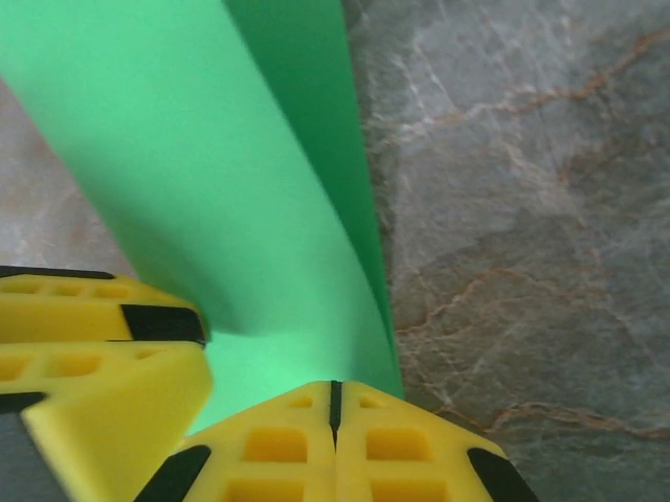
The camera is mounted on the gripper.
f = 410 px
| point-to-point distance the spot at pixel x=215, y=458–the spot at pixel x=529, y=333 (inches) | 2.2 |
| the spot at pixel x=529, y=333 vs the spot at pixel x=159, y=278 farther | spot at pixel x=159, y=278 |
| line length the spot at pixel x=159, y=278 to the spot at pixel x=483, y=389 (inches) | 4.0 |
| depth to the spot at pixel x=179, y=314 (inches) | 4.8 |
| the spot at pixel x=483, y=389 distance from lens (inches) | 3.1 |
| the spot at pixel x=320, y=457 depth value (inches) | 2.4 |
